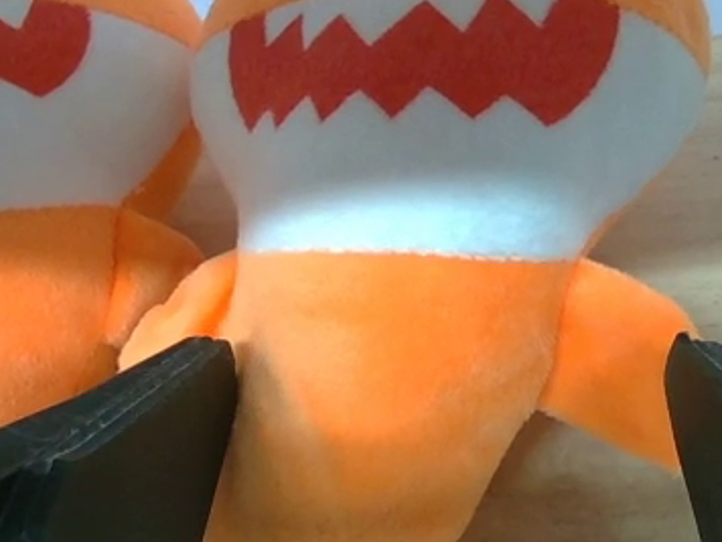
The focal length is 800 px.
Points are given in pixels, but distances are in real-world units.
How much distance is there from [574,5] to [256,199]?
6.8 centimetres

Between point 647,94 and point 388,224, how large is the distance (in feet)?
0.169

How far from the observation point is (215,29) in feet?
0.533

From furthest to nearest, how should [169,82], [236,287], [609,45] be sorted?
[169,82] → [236,287] → [609,45]

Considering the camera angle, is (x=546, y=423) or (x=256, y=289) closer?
(x=256, y=289)

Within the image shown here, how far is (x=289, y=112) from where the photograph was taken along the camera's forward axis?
14.8 centimetres

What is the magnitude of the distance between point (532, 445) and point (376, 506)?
62mm

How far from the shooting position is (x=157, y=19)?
21.5 cm

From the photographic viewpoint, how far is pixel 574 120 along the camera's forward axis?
0.135m

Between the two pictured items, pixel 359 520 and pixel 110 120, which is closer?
pixel 359 520

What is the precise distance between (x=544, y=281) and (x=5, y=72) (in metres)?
0.131

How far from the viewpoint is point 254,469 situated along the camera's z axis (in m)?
0.141

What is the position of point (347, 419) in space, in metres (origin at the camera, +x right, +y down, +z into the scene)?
(-0.002, 0.025, 0.138)

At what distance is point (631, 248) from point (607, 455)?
0.200 ft

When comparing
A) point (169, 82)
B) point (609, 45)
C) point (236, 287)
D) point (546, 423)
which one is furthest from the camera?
point (169, 82)

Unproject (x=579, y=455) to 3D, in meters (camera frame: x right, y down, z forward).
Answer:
(0.050, 0.042, 0.180)

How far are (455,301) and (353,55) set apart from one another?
0.047m

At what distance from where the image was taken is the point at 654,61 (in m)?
0.134

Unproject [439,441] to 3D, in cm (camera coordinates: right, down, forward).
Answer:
(1.4, 2.9, 13.7)

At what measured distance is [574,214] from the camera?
0.140 metres

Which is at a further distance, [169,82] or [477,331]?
[169,82]

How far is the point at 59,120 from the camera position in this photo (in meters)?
0.192

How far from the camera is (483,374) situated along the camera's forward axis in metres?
0.138
